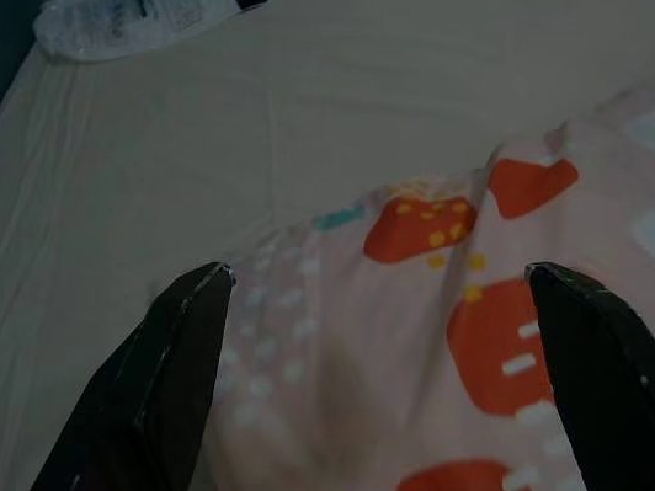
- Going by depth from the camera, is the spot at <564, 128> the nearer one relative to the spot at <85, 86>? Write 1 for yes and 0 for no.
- 1
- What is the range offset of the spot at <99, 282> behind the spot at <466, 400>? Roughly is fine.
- 295 mm
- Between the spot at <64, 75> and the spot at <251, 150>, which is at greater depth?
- the spot at <64, 75>
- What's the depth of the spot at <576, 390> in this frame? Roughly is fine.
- 88 mm
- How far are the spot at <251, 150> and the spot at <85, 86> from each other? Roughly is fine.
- 301 mm
